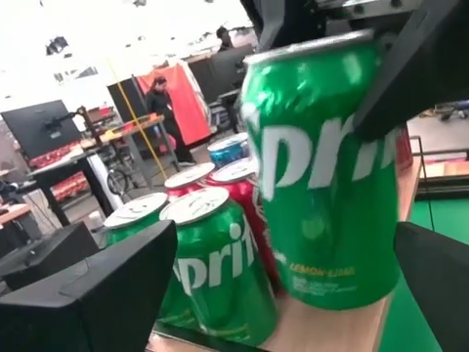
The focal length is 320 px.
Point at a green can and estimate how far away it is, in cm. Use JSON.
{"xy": [327, 174], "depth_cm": 11.7}
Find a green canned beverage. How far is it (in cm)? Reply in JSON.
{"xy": [134, 216], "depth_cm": 24.5}
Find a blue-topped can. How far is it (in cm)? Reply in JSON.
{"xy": [228, 151], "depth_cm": 33.4}
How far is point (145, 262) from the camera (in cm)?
8.2
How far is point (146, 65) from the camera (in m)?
5.023
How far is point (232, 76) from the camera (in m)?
4.160
